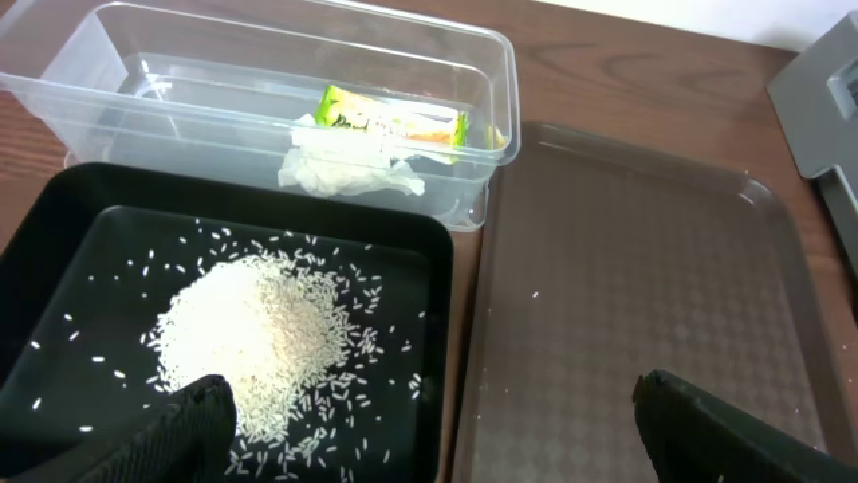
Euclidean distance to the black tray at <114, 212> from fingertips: 329 mm
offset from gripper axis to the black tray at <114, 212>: left by 235 mm, down by 49 mm
